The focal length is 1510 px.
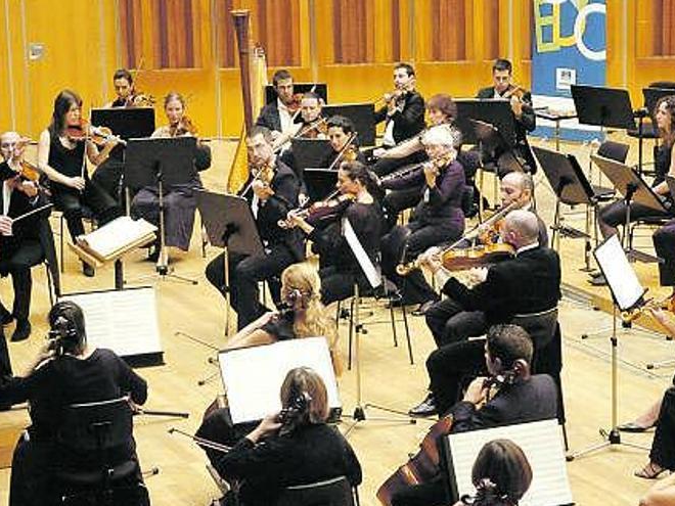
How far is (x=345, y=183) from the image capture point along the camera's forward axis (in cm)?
999

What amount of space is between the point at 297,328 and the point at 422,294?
3393 millimetres

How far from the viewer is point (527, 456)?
20.2ft

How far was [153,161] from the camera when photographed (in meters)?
12.1

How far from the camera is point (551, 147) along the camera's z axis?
1788 cm

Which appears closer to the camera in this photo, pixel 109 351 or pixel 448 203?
pixel 109 351

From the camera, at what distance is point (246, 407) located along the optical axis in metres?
7.13

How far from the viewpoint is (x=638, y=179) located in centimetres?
1033

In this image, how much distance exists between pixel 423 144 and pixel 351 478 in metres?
4.91

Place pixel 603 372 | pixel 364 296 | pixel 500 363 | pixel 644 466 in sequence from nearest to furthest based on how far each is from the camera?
pixel 500 363 → pixel 644 466 → pixel 603 372 → pixel 364 296

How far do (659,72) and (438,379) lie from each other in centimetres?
1069

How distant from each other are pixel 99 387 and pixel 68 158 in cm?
577

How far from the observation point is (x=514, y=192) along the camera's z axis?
29.7 ft

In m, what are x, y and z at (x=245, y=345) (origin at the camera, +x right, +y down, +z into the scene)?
(-0.48, 0.48, 7.87)

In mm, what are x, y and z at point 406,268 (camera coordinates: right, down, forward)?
(404, 90, 8829)

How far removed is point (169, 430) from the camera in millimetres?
8678

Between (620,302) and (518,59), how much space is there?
38.9 feet

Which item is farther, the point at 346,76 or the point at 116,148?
the point at 346,76

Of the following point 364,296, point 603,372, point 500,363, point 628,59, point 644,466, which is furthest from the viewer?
point 628,59

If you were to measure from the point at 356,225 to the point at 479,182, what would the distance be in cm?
492

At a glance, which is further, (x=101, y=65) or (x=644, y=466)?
(x=101, y=65)

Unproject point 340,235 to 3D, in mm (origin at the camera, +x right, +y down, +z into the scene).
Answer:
(17, -115, 10000)

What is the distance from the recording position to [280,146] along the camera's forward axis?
1284 centimetres
